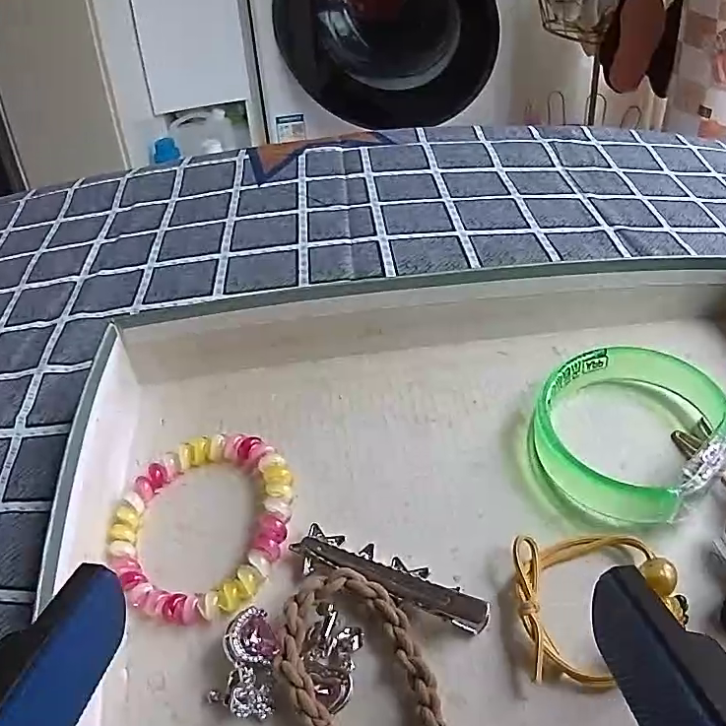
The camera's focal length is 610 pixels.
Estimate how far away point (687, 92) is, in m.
0.883
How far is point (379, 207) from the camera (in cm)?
34.2
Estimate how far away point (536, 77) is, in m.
1.247
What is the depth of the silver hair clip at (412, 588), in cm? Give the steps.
Physical span ~ 6.1 cm
Edges: (301, 542), (488, 619)
Apparent span = sqrt((488 - 301)**2 + (619 - 542)**2) = 202 px
Depth = focal length * physical span / apparent span = 610 * 6.1 / 202 = 18.4 cm
